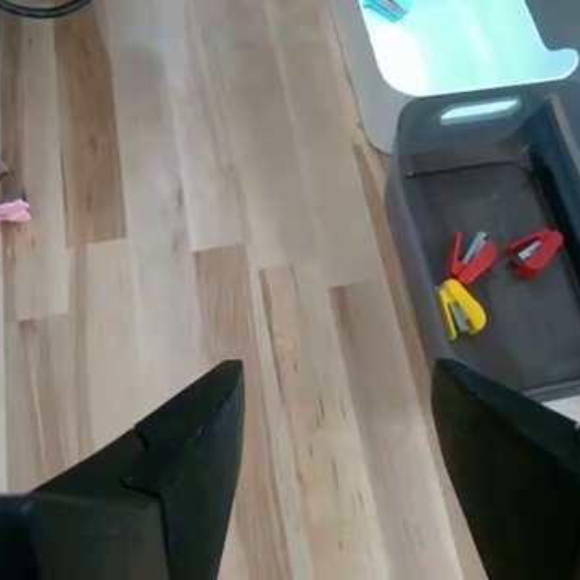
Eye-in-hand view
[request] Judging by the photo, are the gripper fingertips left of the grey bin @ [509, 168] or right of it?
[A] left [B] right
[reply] [A]
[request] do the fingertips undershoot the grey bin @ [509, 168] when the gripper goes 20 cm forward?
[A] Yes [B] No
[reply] [A]
